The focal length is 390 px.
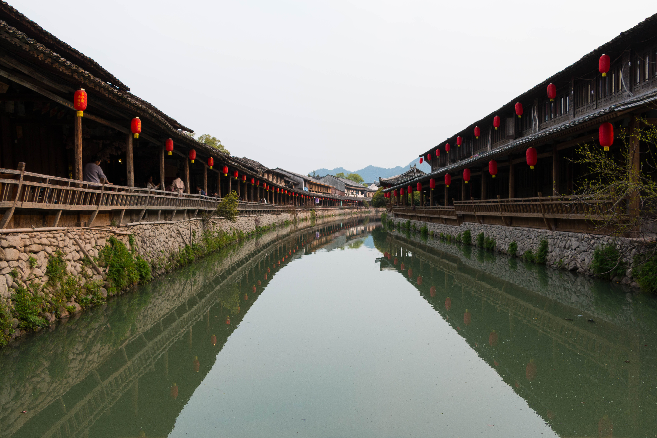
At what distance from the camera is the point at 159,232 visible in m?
12.7

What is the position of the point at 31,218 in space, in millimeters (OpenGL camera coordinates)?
(-5526, 1, -7242)

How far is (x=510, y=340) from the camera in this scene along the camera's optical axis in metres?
7.13

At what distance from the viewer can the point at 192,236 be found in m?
16.3

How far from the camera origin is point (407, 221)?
112 feet

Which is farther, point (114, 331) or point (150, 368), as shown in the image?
point (114, 331)

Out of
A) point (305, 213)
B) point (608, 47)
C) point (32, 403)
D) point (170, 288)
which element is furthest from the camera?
point (305, 213)

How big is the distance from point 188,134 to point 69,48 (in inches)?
868

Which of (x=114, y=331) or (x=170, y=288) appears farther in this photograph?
(x=170, y=288)

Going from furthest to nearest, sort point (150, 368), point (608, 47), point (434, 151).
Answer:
1. point (434, 151)
2. point (608, 47)
3. point (150, 368)

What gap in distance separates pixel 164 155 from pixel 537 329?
54.7 feet

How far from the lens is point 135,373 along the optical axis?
19.6 feet

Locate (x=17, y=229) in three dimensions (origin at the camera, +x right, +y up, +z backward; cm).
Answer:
(-534, -18, -668)

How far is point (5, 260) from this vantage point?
6293 mm

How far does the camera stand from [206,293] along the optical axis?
1112cm

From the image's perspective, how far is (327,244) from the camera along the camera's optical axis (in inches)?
1029

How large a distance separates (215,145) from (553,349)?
1986 inches

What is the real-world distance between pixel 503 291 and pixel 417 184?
19748mm

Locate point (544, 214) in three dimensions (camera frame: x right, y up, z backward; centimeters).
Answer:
(720, 13, -1295)

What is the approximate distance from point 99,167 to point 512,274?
41.7 ft

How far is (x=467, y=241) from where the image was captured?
2059cm

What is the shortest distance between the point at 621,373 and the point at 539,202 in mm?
8641
